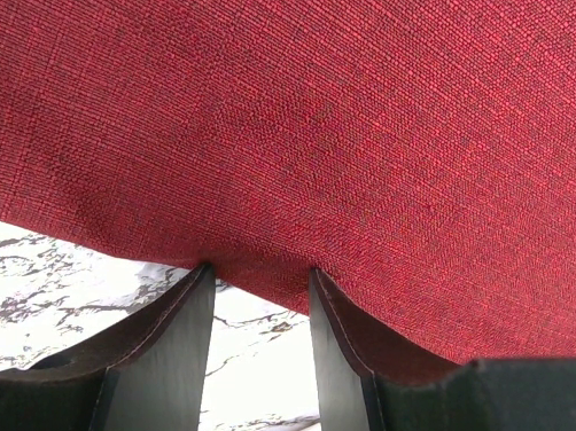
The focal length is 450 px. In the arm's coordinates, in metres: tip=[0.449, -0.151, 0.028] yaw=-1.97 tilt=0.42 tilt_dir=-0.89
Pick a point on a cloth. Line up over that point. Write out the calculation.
Cloth: at (403, 118)
Spot straight below the gripper: (252, 268)
Gap right in the picture ≈ 0.048 m
Gap up in the picture ≈ 0.050 m
Picture right, in the arm's axes = (cos(yaw), sin(yaw)) = (cos(-1.97), sin(-1.97)) = (-0.389, -0.921)
Picture up, in the arm's axes = (-sin(yaw), cos(yaw)) = (0.921, -0.389)
Move = gap right × picture right + gap up × picture up = 0.048 × (-0.389, -0.921) + 0.050 × (0.921, -0.389) = (0.027, -0.064) m
Target = tip + move = (0.449, -0.151) + (0.027, -0.064) = (0.476, -0.215) m
Distance to move = √(0.027² + (-0.064)²) = 0.069 m
Lined up before moving (within 0.02 m)? 0.069 ≥ 0.02, so no
